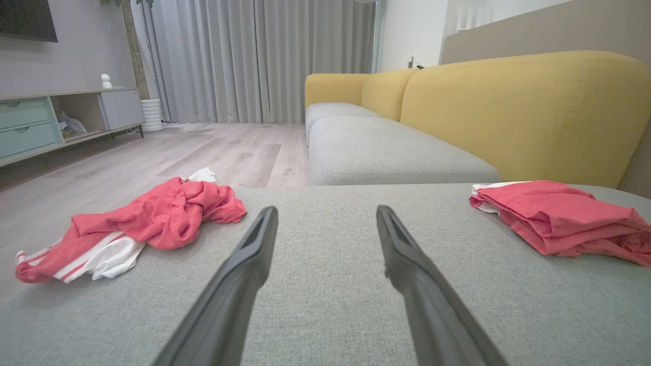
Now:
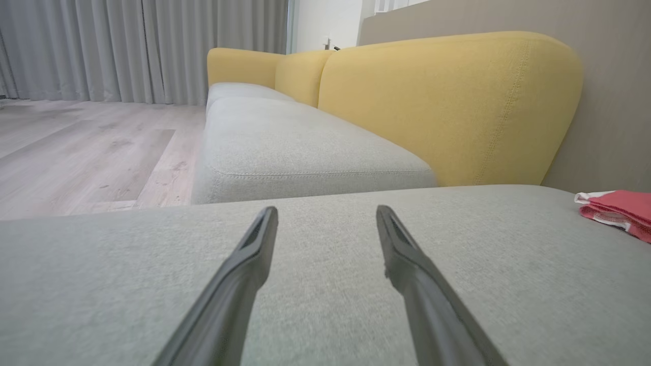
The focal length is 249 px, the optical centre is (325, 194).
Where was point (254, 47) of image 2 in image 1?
[343, 67]
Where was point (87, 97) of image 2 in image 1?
[216, 120]
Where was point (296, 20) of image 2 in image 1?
[382, 40]
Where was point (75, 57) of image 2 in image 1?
[209, 90]
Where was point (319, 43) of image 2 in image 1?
[403, 61]
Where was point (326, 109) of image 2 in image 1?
[407, 122]
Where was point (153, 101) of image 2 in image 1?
[262, 121]
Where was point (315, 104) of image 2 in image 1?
[397, 119]
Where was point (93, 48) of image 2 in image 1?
[222, 82]
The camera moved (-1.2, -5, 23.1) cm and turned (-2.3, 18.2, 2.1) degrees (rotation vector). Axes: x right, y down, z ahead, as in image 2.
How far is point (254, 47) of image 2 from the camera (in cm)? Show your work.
Match in image 1: (343, 67)
Lens distortion: small
Corrected for the turn = (343, 67) rotated by (2.3, -18.2, -2.1) degrees = (257, 51)
Parallax in y = 51 − 47 = 4 px, too small to triangulate
Depth by eye ≈ 306.8 cm
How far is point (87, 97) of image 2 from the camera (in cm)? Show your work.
Match in image 1: (216, 120)
Lens distortion: too large to triangulate
Depth by eye ≈ 263.1 cm
